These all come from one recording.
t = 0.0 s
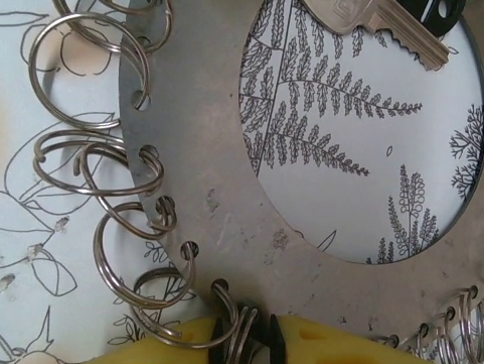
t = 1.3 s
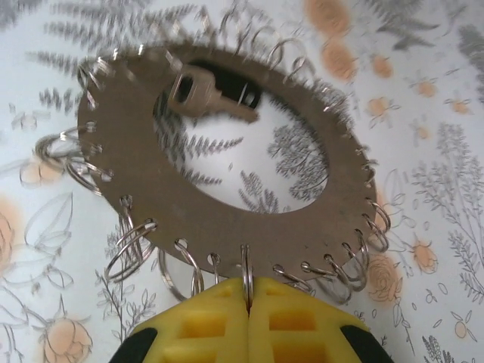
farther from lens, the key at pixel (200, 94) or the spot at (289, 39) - The spot at (289, 39).
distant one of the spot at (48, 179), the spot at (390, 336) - The spot at (390, 336).
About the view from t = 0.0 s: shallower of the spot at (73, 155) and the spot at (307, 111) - The spot at (73, 155).
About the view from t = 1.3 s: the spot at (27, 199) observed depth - 0.12 metres.
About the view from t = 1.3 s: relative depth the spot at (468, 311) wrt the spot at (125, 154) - 0.07 metres.
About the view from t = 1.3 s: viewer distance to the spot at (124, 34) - 0.16 metres.
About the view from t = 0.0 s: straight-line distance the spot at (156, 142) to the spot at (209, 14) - 0.03 metres.
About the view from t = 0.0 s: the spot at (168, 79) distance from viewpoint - 0.09 metres.
